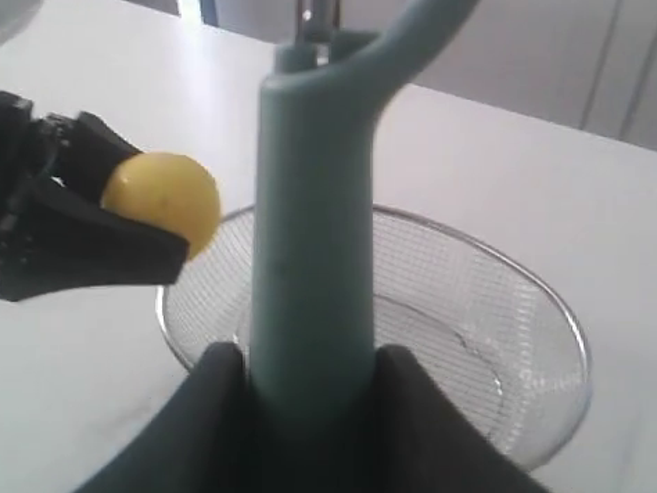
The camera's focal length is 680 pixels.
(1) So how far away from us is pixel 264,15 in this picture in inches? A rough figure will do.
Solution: I'd say 58 inches.
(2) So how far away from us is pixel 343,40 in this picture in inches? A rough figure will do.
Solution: I'd say 4 inches.
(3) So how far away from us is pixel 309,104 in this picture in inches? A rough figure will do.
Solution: I'd say 4 inches.
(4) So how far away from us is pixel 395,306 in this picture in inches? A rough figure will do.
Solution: I'd say 22 inches.
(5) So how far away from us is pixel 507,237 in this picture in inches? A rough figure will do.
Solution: I'd say 24 inches.
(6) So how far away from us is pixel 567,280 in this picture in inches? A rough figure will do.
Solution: I'd say 23 inches.
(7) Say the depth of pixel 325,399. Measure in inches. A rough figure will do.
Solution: Maybe 4 inches.
